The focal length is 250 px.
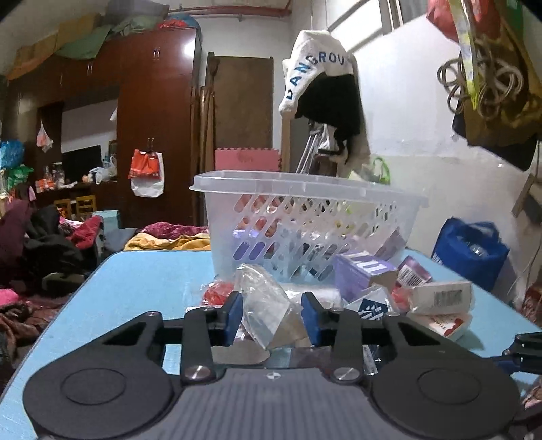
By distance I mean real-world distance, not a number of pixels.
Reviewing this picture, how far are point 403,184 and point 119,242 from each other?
143.8cm

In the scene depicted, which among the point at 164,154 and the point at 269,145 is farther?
the point at 269,145

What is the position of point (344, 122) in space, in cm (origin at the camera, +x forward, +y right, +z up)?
(125.1, 40.1, 65.5)

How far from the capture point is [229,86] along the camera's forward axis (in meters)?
2.496

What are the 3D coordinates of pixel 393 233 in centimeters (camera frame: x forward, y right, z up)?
(28.0, 14.7, 0.9)

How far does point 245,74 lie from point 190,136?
1.111 m

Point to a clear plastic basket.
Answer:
[298,190]

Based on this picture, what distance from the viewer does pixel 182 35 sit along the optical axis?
176.6cm

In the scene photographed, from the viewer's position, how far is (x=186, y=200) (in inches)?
91.38

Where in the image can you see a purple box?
(362, 271)

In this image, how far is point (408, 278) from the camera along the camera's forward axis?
0.251 meters

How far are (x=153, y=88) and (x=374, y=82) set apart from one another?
1.972 meters

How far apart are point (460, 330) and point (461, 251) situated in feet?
1.718

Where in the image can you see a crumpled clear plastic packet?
(268,305)

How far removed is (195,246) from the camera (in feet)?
3.620

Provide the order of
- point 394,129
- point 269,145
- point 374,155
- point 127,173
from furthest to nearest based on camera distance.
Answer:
point 269,145 > point 127,173 > point 374,155 > point 394,129

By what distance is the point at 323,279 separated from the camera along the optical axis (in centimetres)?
29.5

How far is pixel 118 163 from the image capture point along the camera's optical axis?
206.9 cm

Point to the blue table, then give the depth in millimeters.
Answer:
[146, 281], 289 millimeters

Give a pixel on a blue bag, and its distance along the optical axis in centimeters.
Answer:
(471,250), 55.5 centimeters

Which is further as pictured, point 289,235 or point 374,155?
point 374,155

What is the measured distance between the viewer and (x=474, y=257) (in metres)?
0.522
